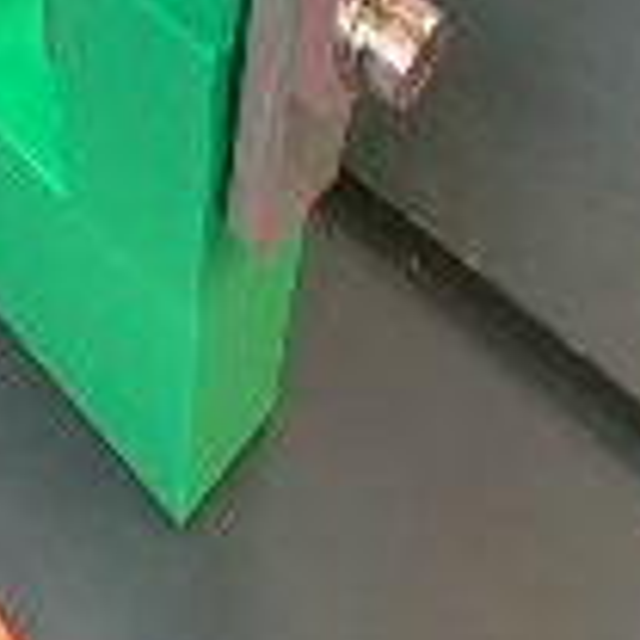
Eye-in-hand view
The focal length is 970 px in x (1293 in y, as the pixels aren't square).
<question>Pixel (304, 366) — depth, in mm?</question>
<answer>223 mm</answer>
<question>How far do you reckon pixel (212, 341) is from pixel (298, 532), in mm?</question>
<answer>46 mm</answer>
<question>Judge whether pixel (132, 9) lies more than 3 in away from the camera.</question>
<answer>yes</answer>
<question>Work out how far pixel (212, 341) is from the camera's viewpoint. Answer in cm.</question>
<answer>17 cm</answer>
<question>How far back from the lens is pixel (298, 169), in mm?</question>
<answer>142 mm</answer>
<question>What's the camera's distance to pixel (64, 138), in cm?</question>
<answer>16 cm</answer>
